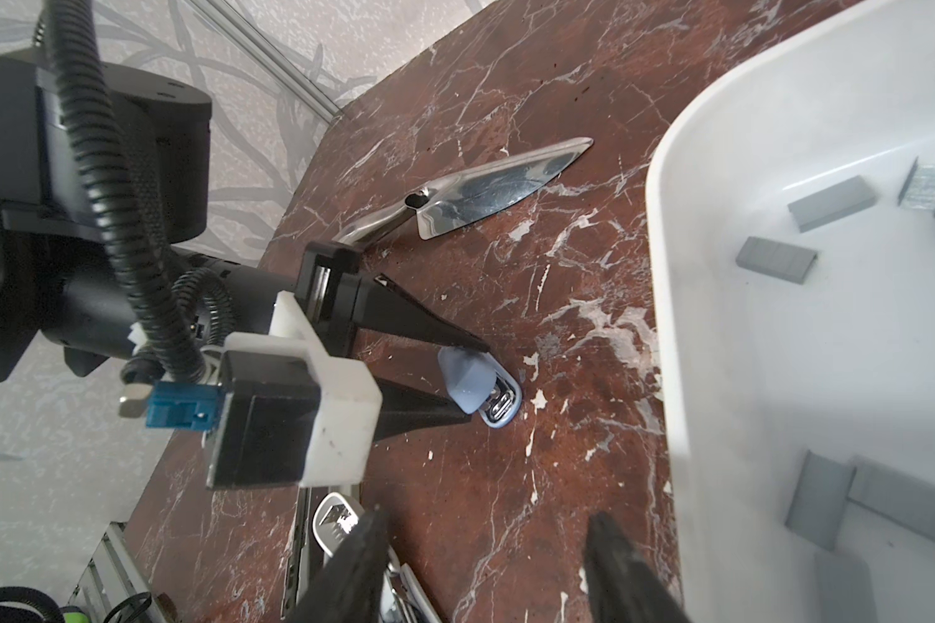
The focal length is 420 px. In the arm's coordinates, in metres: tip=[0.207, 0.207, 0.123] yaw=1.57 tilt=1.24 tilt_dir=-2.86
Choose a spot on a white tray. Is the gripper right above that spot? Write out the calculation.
White tray: pixel (915, 360)
Where the gripper would land: (661, 577)
Gap right in the image ~ 0.104 m
Gap up in the image ~ 0.052 m
Image right, in the arm's axes = (cos(yaw), sin(yaw)) = (cos(1.57), sin(1.57)) = (0.001, 1.000)
Image up, in the arm's axes = (-sin(yaw), cos(yaw)) = (-1.000, 0.001)
Move = gap right * image right + gap up * image up = 0.104 * (0.001, 1.000) + 0.052 * (-1.000, 0.001) = (-0.052, 0.104) m
Target = tip + move = (0.207, 0.207) + (-0.052, 0.104) = (0.155, 0.311) m
Length of the move = sqrt((-0.052)**2 + 0.104**2) = 0.116 m
Lined up (within 0.02 m)? 0.116 >= 0.02, so no
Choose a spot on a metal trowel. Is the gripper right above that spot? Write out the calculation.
Metal trowel: pixel (459, 198)
Where the gripper would land: (661, 577)
Gap right in the image ~ -0.090 m
Gap up in the image ~ 0.259 m
Image right, in the arm's axes = (cos(yaw), sin(yaw)) = (cos(1.57), sin(1.57)) = (0.001, 1.000)
Image up, in the arm's axes = (-sin(yaw), cos(yaw)) = (-1.000, 0.001)
Move = gap right * image right + gap up * image up = -0.090 * (0.001, 1.000) + 0.259 * (-1.000, 0.001) = (-0.259, -0.090) m
Target = tip + move = (0.207, 0.207) + (-0.259, -0.090) = (-0.052, 0.117) m
Length of the move = sqrt((-0.259)**2 + (-0.090)**2) = 0.274 m
Lined up (within 0.02 m)? 0.274 >= 0.02, so no
